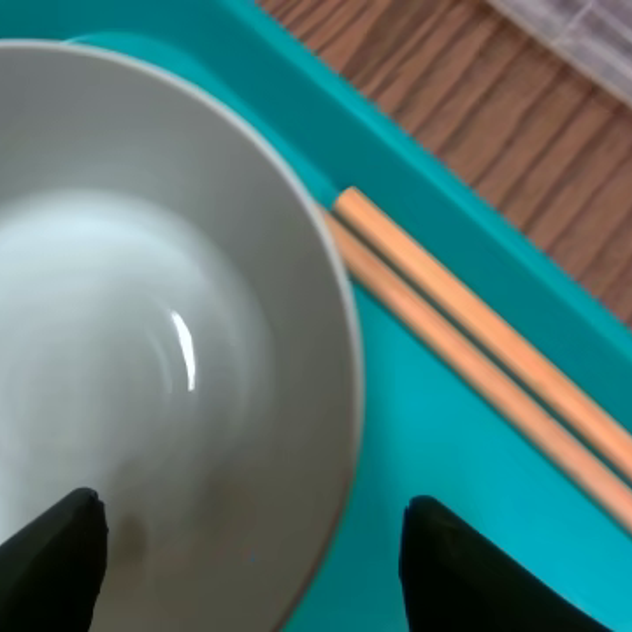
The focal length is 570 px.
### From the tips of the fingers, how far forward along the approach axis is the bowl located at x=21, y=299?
Looks like 5.0 cm.

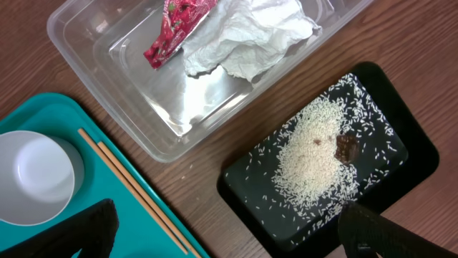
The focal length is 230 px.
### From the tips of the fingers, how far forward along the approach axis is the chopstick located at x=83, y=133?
Looks like 21.9 cm.

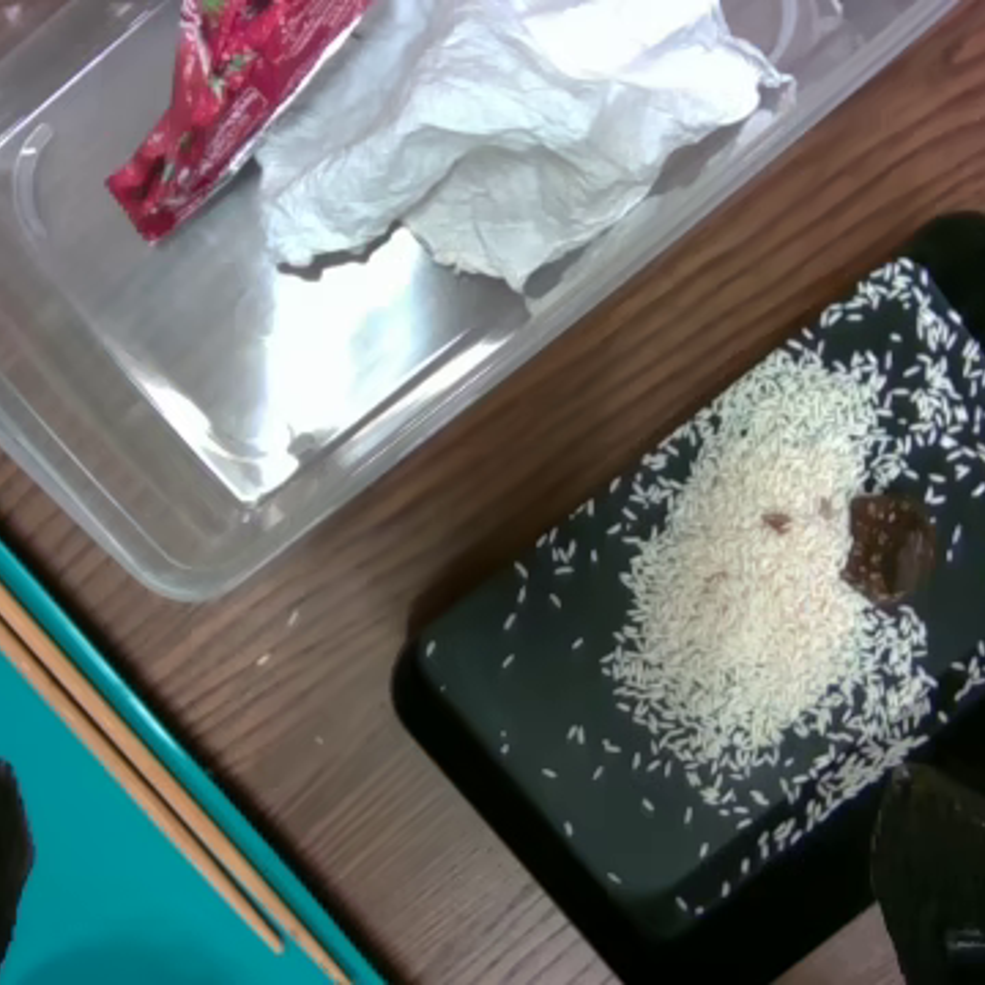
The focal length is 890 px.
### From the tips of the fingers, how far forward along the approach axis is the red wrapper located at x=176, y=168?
Looks like 24.1 cm.

